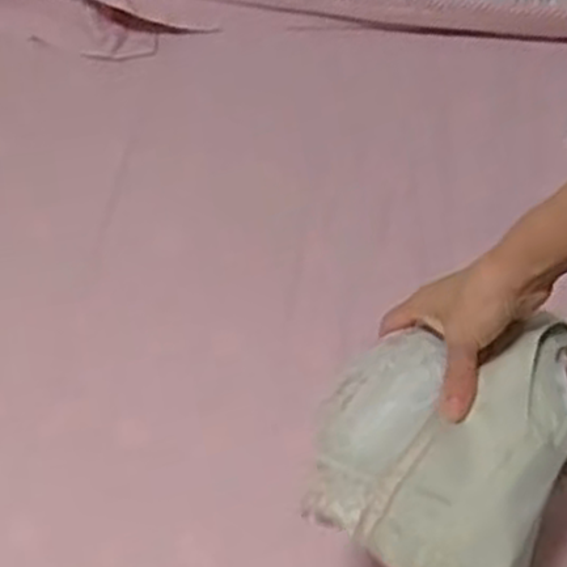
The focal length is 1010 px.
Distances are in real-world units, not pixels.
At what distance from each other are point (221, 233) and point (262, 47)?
234 millimetres

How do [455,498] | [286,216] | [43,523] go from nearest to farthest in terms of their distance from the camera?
[455,498] → [43,523] → [286,216]

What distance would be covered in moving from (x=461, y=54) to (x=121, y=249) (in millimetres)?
436

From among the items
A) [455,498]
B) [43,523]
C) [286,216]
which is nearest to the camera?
[455,498]

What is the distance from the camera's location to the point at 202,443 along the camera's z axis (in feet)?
3.073

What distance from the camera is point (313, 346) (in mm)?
1003

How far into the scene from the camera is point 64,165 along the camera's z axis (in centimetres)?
110.7

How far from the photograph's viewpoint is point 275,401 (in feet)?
3.138

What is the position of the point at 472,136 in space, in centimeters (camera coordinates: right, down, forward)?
(20.8, -16.2, 109.7)

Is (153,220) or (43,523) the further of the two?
(153,220)

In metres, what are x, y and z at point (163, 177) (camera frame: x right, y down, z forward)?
(-0.132, -0.116, 1.106)

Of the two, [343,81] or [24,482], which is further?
[343,81]

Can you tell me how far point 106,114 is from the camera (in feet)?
3.728

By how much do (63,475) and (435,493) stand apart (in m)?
0.408

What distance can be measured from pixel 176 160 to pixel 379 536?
1.915 feet

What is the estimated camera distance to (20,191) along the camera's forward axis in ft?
3.592

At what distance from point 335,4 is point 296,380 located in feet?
1.484

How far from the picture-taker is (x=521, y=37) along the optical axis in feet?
3.616

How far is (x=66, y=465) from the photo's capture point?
3.068 ft

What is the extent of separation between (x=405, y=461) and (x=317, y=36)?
642 millimetres

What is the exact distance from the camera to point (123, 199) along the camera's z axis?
109.5 cm

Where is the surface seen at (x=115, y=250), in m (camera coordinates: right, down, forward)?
(-0.177, -0.035, 1.078)

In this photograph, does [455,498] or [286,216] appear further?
[286,216]
